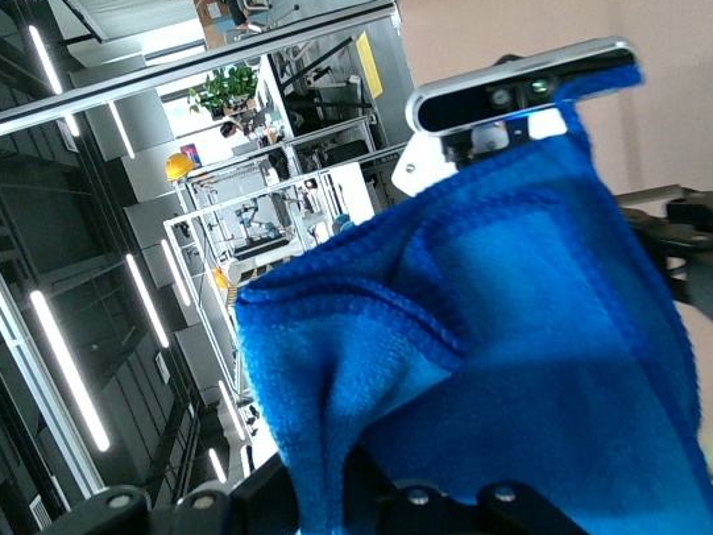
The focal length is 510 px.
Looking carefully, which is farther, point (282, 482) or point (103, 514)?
point (282, 482)

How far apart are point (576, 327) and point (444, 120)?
0.330 ft

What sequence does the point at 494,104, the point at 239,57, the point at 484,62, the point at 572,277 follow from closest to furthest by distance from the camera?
the point at 572,277 < the point at 494,104 < the point at 484,62 < the point at 239,57

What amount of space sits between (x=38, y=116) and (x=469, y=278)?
137.9 cm

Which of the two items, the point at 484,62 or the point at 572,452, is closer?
the point at 572,452

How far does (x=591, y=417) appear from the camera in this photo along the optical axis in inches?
5.60

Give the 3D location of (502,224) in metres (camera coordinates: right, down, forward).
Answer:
(0.042, -0.012, 0.146)

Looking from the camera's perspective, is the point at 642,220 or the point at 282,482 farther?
the point at 642,220

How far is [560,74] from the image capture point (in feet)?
0.642

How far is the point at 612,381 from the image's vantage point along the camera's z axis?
0.468 ft

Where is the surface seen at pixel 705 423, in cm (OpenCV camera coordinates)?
(53.6, 24.0, 77.2)

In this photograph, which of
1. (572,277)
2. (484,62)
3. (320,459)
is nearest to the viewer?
(320,459)

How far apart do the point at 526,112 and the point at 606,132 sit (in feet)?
2.143

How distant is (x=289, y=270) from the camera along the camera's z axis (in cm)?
13.1

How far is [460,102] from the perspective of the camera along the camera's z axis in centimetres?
20.3

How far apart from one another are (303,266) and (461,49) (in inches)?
42.59

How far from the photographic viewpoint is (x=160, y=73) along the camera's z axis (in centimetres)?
118.1

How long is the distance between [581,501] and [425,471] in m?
0.045

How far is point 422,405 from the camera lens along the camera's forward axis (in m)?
0.141

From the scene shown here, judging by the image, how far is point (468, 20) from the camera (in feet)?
3.334

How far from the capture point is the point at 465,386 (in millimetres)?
142

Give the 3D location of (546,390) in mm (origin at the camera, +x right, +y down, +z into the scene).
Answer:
(54, 35, 143)

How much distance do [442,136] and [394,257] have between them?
0.297 feet
